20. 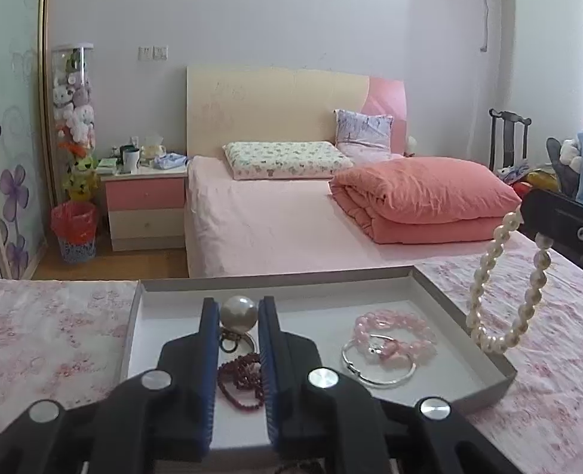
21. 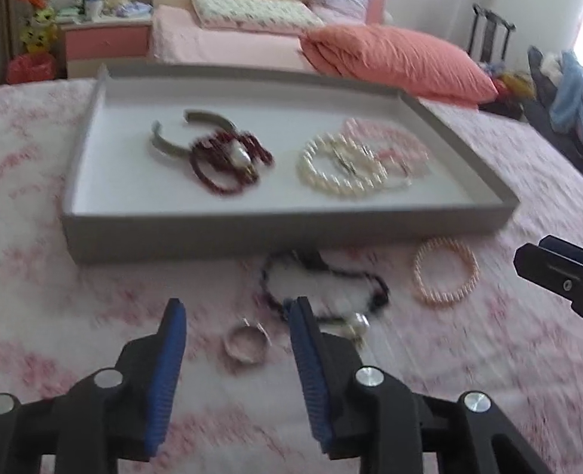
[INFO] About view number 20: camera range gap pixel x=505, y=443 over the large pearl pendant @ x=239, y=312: 4.3 inches.
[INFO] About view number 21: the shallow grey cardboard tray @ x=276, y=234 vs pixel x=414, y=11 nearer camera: The shallow grey cardboard tray @ x=276, y=234.
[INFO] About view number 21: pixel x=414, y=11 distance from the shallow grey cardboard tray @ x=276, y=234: 113.0 inches.
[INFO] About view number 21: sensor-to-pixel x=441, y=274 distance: 9.1 inches.
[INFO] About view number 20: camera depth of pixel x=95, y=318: 13.3 inches.
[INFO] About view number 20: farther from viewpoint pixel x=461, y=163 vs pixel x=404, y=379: Pixel x=461, y=163.
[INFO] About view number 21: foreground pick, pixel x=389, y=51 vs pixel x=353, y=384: Pixel x=353, y=384.
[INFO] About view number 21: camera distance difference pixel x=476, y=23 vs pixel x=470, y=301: 71.3 inches.
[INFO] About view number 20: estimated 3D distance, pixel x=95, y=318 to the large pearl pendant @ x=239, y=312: 11.4 inches.
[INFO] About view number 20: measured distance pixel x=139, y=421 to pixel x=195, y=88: 84.5 inches.
